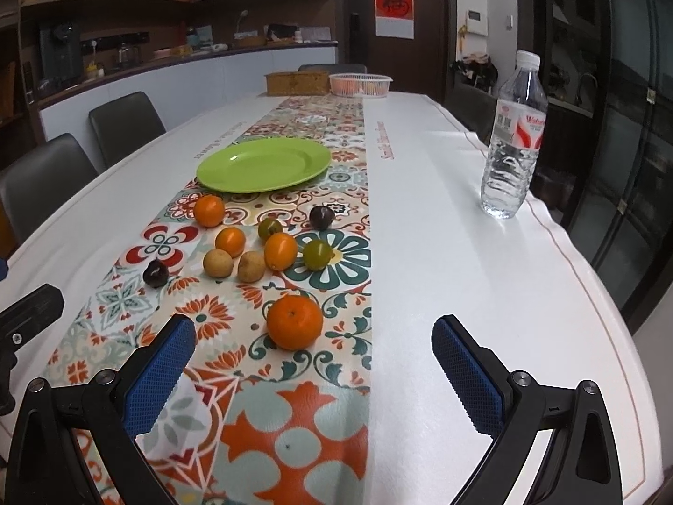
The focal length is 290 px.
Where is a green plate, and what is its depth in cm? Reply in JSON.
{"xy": [266, 164], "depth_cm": 47.3}
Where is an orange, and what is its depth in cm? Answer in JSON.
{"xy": [292, 318], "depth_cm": 19.0}
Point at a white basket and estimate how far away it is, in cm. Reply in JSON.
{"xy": [344, 84], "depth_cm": 103.0}
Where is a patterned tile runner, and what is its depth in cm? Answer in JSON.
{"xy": [261, 428], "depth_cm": 15.1}
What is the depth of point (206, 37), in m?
1.98
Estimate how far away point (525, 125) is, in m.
0.25
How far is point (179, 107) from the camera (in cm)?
148.2
